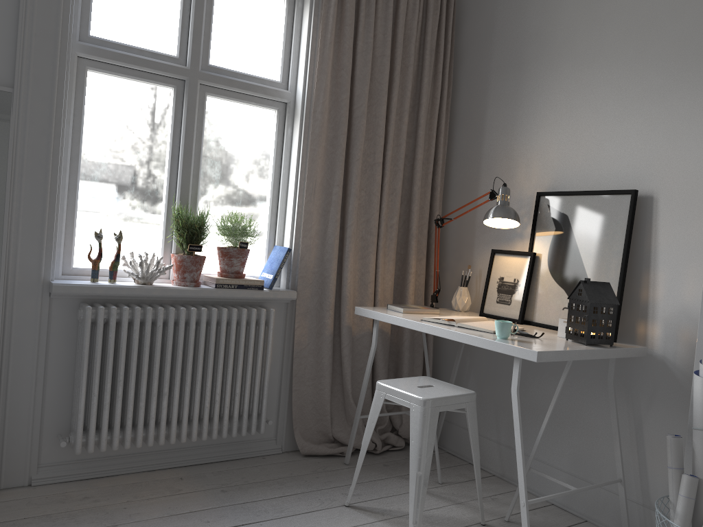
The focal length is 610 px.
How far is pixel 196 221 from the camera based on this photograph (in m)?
2.70

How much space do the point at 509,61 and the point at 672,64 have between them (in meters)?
0.87

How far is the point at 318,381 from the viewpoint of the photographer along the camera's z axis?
304 cm

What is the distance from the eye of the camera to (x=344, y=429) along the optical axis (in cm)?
309

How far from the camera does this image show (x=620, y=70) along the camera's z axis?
8.41ft

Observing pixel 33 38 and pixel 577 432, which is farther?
pixel 577 432

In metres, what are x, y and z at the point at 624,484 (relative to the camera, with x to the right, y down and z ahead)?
(1.06, 0.87, 2.37)

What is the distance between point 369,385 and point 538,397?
84cm

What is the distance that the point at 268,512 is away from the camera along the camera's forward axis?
2387 millimetres

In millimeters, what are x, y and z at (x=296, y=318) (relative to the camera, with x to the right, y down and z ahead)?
(-268, 279, 2993)

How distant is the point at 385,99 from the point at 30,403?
212 centimetres

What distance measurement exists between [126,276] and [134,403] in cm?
55

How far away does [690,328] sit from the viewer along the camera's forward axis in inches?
89.2

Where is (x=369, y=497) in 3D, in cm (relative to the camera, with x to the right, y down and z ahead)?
(8, 101, 261)

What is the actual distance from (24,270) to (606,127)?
8.05 feet

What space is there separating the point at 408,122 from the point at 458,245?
0.72m

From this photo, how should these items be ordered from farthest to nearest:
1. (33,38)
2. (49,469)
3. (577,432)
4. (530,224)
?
(530,224) → (577,432) → (49,469) → (33,38)

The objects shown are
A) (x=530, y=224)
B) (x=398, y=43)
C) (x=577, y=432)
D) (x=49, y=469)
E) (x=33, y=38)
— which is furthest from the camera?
(x=398, y=43)

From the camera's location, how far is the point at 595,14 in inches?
106

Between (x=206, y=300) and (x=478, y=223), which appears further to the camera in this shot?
(x=478, y=223)

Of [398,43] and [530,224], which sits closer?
[530,224]

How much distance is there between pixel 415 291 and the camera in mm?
3296

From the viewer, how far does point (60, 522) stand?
2.16m
